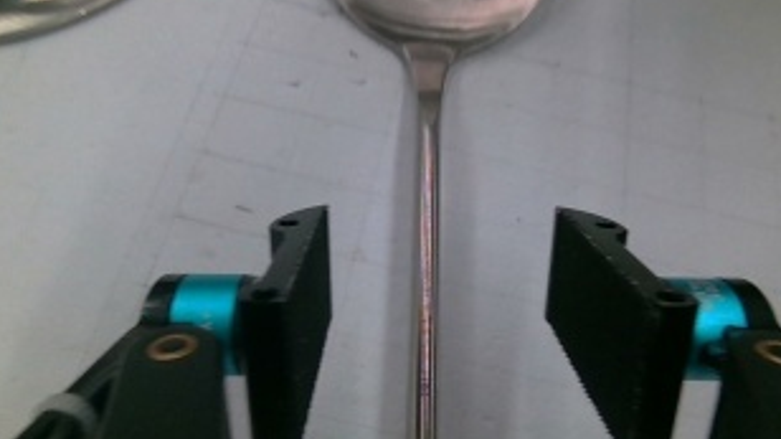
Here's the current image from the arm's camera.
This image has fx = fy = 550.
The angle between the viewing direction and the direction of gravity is 24°.
